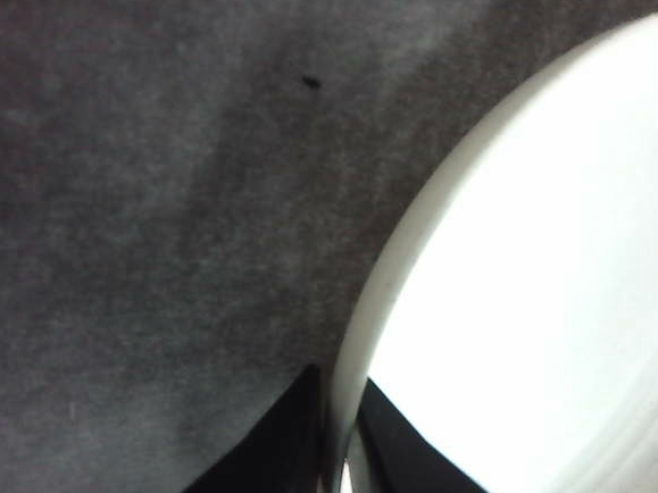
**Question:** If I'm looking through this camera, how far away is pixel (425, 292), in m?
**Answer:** 0.126 m.

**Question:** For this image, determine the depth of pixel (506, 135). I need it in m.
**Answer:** 0.089 m.

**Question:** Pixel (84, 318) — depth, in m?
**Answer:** 0.098 m.

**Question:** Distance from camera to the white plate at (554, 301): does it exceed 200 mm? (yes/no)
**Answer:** No.

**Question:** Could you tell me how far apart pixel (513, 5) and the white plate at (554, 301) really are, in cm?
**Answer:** 8.7 cm.

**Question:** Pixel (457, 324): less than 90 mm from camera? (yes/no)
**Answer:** No.

